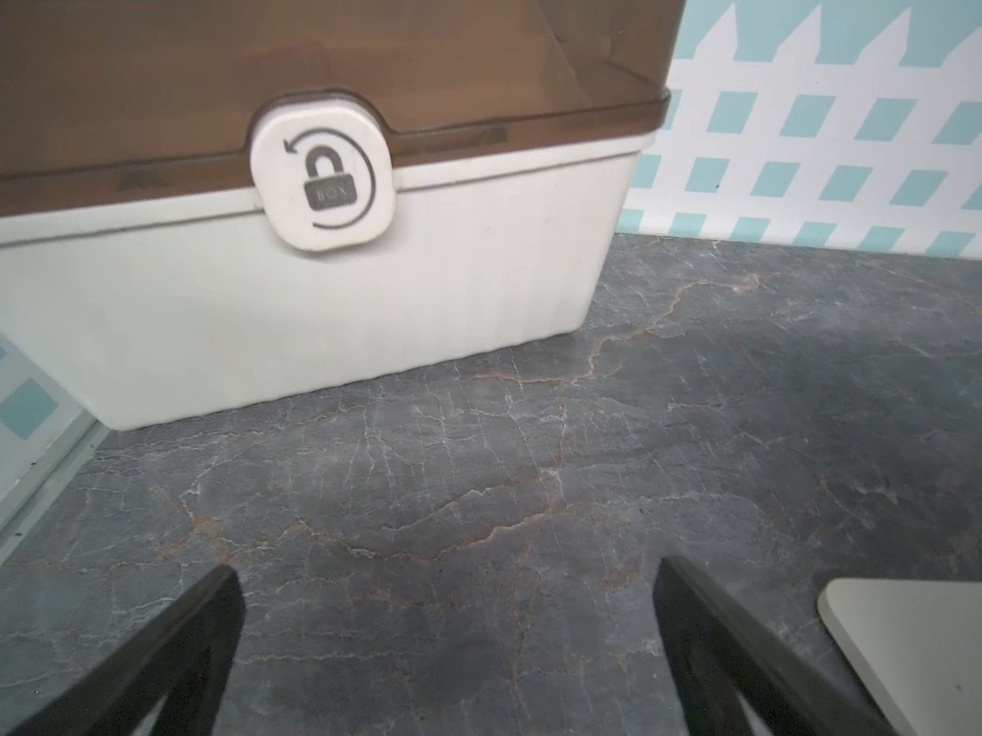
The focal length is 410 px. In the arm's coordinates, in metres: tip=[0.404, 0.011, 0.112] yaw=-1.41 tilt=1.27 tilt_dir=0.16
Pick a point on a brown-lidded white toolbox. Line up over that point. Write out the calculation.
Brown-lidded white toolbox: pixel (296, 305)
Where the gripper would land: (444, 685)
Error right in the picture ≈ -0.074 m
Error up in the picture ≈ 0.131 m
Picture right, in the arm's axes = (cos(yaw), sin(yaw)) = (cos(-1.41), sin(-1.41)) = (0.160, -0.987)
Picture up, in the arm's axes = (-sin(yaw), cos(yaw)) = (0.987, 0.160)
Move = error right × picture right + error up × picture up = -0.074 × (0.160, -0.987) + 0.131 × (0.987, 0.160) = (0.117, 0.094) m
New position = tip + move = (0.404, 0.011) + (0.117, 0.094) = (0.521, 0.105) m
Distance to move = √(0.117² + 0.094²) = 0.150 m
Lined up already (within 0.02 m)? 0.150 ≥ 0.02, so no
